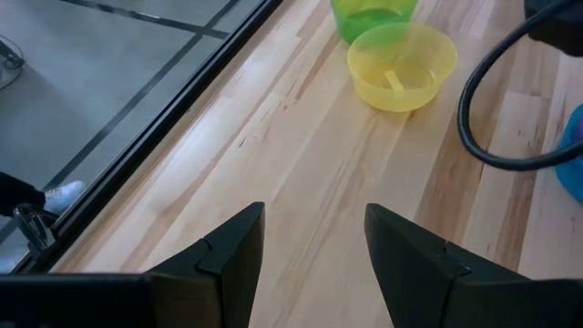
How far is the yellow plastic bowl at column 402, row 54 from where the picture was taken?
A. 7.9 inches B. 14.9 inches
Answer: B. 14.9 inches
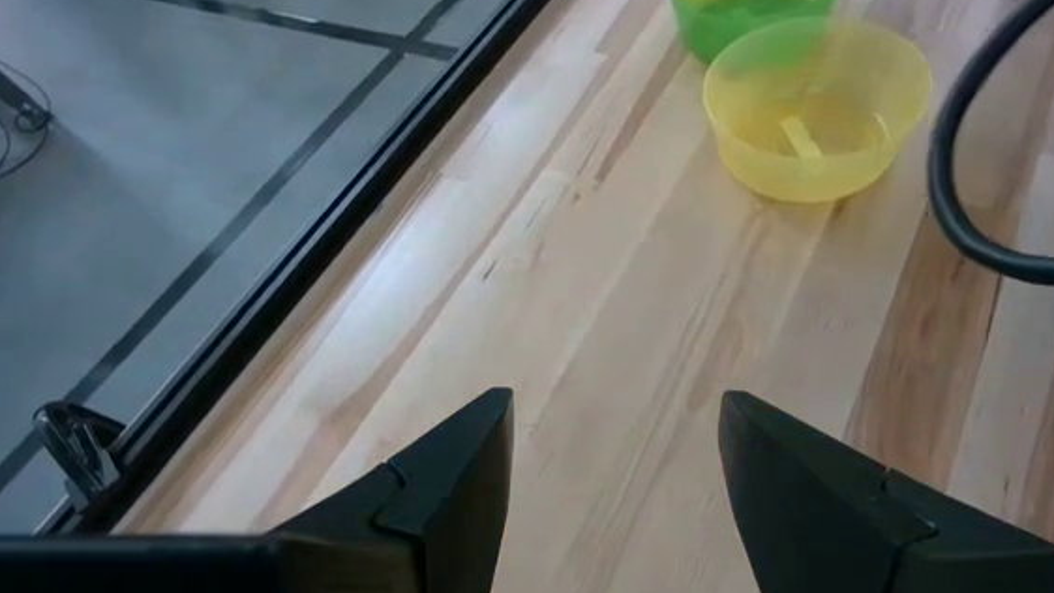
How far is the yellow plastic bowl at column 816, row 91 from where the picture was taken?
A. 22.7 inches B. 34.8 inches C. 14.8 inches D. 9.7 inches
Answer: C. 14.8 inches
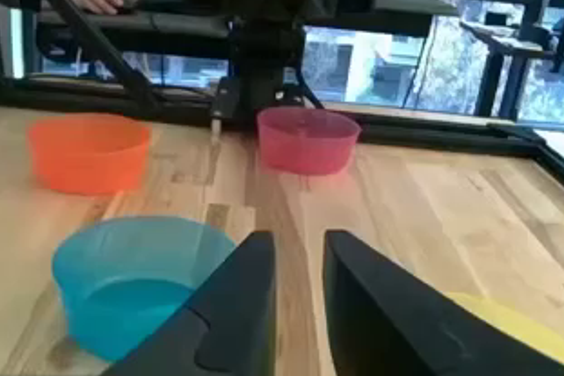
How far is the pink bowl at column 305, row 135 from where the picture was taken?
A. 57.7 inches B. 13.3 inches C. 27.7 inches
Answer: C. 27.7 inches
